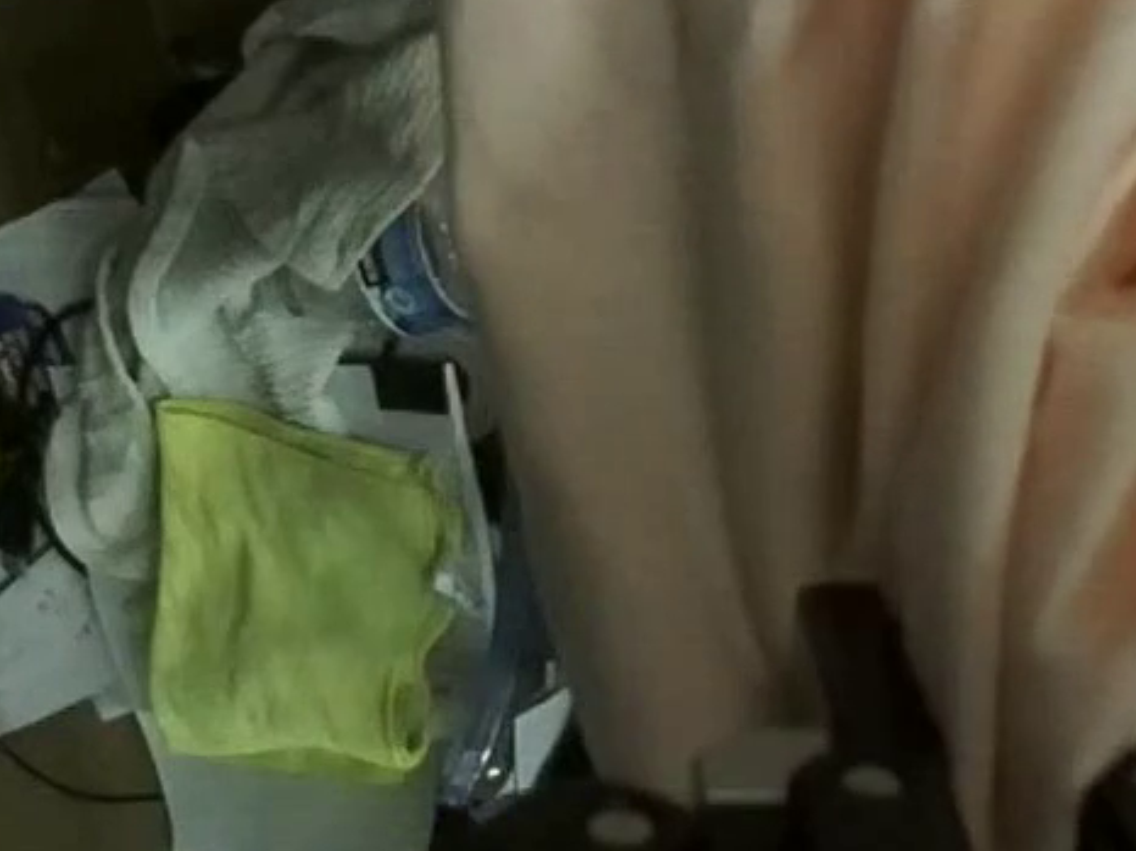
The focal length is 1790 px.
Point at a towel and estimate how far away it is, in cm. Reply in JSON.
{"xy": [308, 518], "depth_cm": 80.8}
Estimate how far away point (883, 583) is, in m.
0.16
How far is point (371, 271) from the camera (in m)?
0.72
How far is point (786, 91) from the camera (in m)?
0.17
